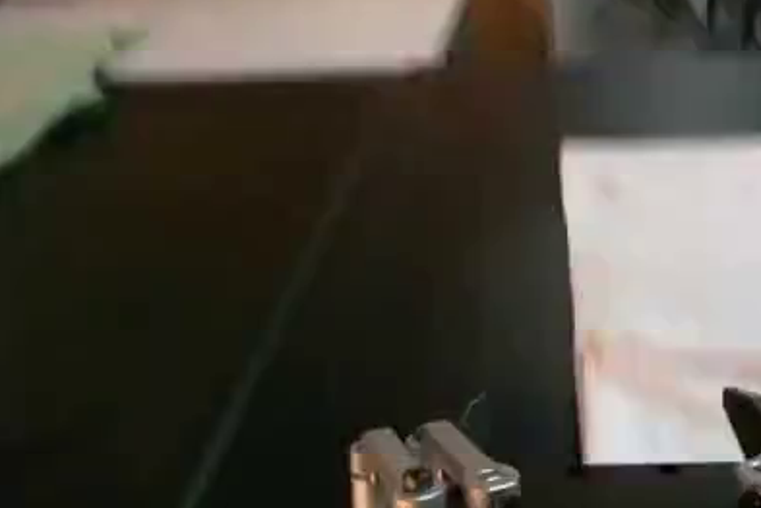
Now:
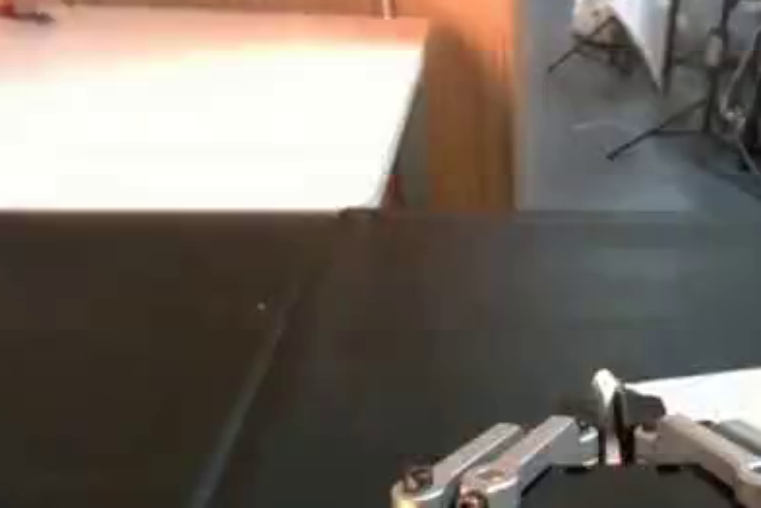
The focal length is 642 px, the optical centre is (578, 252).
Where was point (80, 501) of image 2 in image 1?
[275, 201]
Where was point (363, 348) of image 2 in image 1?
[427, 137]
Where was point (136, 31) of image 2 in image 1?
out of view
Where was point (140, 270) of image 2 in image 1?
[283, 108]
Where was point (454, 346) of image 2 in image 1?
[485, 135]
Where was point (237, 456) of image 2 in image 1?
[357, 183]
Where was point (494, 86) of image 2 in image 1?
[527, 3]
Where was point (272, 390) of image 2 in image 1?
[373, 157]
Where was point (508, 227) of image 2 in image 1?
[525, 76]
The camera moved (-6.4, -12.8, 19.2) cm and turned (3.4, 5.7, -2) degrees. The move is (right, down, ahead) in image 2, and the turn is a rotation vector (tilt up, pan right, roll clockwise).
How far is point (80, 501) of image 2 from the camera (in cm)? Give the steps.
Match in image 1: (275, 201)
Lens distortion: small
With the camera's turn undone = (275, 201) rotated by (-3.4, -5.7, 2) degrees = (195, 225)
Parallax in y = 225 - 501 = -276 px
Pixels from centre = 225 - 252 = -27 px
Depth = (focal length × move down - pixels from centre × move ahead) / parallax = (642 × (-12.8) - (-27) × 19.2) / (-276) = (-8217.6 - (-518.4)) / (-276) = -7699.2 / (-276) = 27.9 cm
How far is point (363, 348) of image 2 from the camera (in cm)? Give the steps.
Match in image 1: (427, 137)
Lens distortion: small
With the camera's turn undone = (427, 137) rotated by (-3.4, -5.7, 2) degrees = (363, 167)
Parallax in y = 167 - 348 = -181 px
Pixels from centre = 167 - 252 = -85 px
Depth = (focal length × move down - pixels from centre × move ahead) / parallax = (642 × (-12.8) - (-85) × 19.2) / (-181) = (-8217.6 - (-1632)) / (-181) = -6585.6 / (-181) = 36.4 cm
